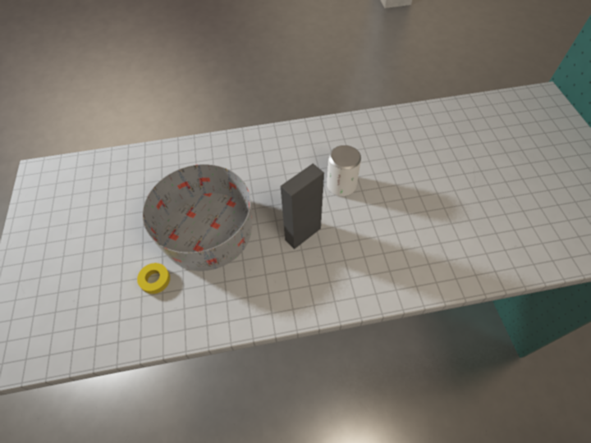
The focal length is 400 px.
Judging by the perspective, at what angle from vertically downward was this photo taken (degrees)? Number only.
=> 32
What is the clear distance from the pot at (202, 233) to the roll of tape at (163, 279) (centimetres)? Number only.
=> 1.9
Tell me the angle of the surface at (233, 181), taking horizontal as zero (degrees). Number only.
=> 86
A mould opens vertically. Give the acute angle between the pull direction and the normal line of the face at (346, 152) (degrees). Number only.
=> 0
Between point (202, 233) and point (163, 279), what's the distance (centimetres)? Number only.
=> 13.9
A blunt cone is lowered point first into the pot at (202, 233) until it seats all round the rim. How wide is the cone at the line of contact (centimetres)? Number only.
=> 22.7
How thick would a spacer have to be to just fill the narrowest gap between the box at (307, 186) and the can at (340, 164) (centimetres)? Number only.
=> 9.2
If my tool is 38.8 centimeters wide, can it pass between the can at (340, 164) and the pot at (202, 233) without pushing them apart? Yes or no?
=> No.
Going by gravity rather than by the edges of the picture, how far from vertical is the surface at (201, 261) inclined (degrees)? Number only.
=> 5
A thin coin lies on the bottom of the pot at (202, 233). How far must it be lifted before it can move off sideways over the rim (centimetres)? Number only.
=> 9.9
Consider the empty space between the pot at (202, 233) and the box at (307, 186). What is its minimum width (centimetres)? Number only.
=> 7.2
